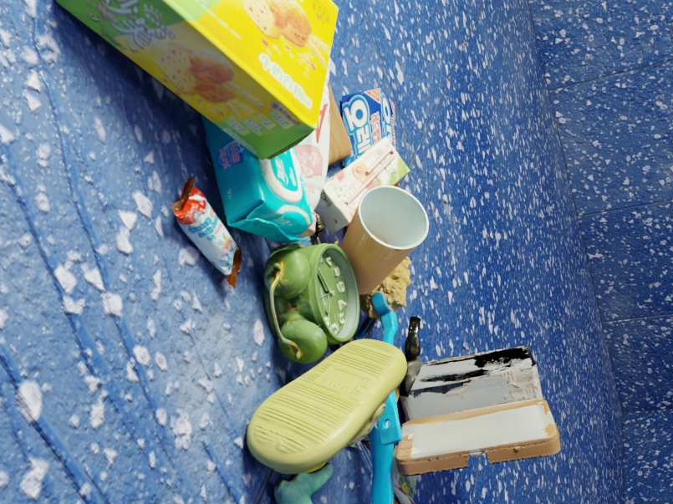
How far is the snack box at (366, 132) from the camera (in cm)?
96.6
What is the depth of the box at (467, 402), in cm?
93.3
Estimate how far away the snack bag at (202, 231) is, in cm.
65.4
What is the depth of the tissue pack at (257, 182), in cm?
70.3
